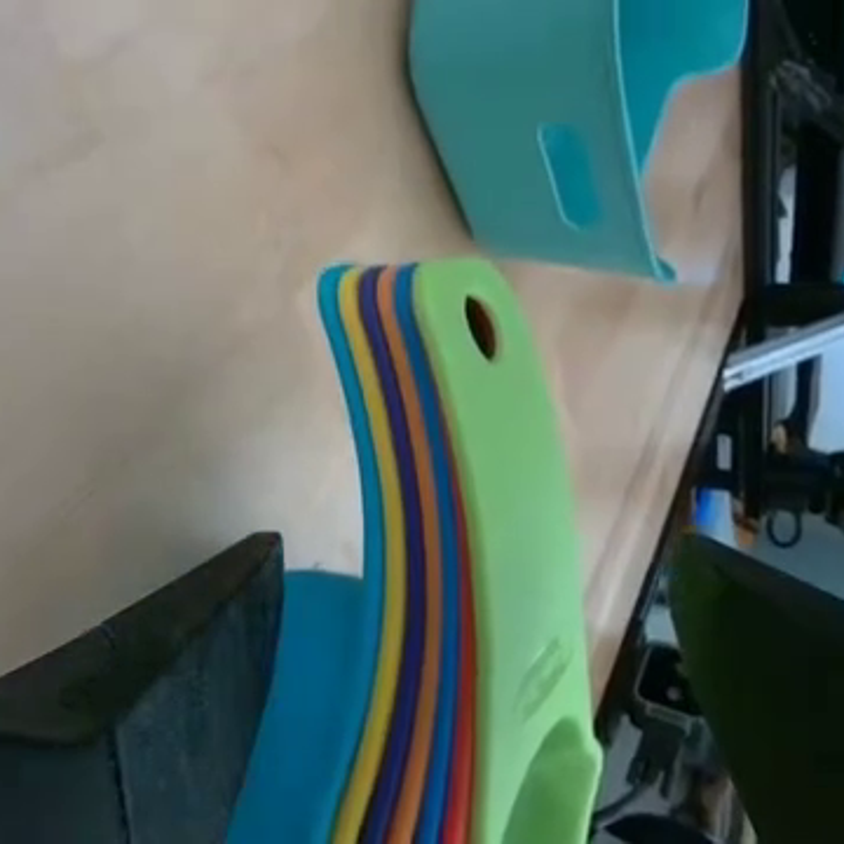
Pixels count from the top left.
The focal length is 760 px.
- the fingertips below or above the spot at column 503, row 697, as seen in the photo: above
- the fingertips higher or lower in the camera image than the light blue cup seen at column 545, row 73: lower
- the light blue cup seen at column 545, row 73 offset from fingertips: right: 2.2 centimetres / up: 7.3 centimetres / forward: 9.6 centimetres
